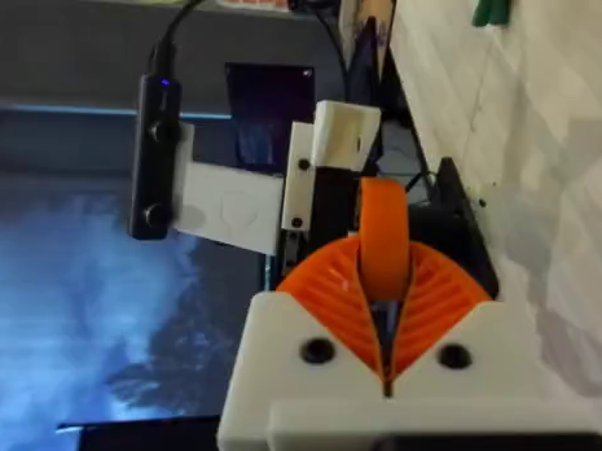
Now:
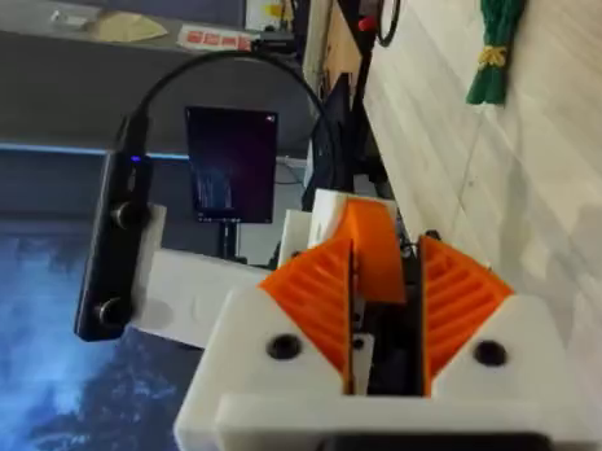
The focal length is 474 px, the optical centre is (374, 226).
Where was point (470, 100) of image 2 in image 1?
[475, 21]
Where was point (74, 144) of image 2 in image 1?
[126, 109]
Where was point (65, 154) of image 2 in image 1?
[119, 119]
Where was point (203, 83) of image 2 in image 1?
[243, 42]
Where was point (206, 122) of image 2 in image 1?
[246, 78]
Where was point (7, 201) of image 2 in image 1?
[71, 165]
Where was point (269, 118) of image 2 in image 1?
[306, 73]
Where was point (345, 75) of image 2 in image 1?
[371, 19]
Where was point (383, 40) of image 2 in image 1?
out of view
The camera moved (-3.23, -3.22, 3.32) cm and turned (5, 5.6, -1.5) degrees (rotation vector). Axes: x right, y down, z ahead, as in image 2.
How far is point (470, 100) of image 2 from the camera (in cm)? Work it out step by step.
Match in image 1: (475, 21)
Lens distortion: small
With the camera's turn undone = (475, 21) rotated by (-5, -5.6, 1.5) degrees = (429, 73)
Shift in x = 429 - 470 = -41 px
Pixels from centre = 429 - 374 = 55 px
Depth = (focal length * move right - pixels from centre * move ahead) / shift = (474 * (-3.23) - 55 * 3.32) / (-41) = (-1531.02 - 182.6) / (-41) = -1713.62 / (-41) = 41.8 cm
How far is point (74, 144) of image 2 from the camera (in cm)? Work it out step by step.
Match in image 1: (126, 109)
Lens distortion: small
With the camera's turn undone = (126, 109) rotated by (-5, -5.6, 1.5) degrees = (72, 139)
Shift in y = 139 - 144 = -5 px, too small to triangulate
Estimated depth: about 269.1 cm
